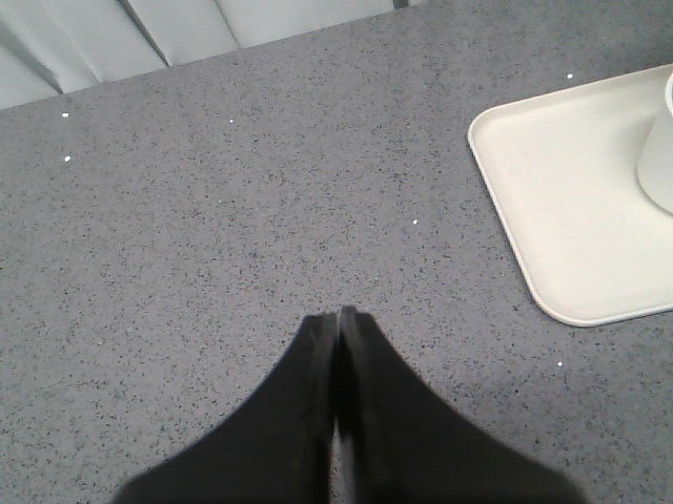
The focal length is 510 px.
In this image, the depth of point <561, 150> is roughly 0.451 m.
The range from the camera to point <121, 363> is 0.422 m.
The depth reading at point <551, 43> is 0.530 m.
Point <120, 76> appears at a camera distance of 0.636 m.
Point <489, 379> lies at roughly 0.359 m from the camera.
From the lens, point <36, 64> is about 0.613 m away.
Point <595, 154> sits 0.441 m from the camera.
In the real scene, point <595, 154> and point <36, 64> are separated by 0.614 m, point to point.
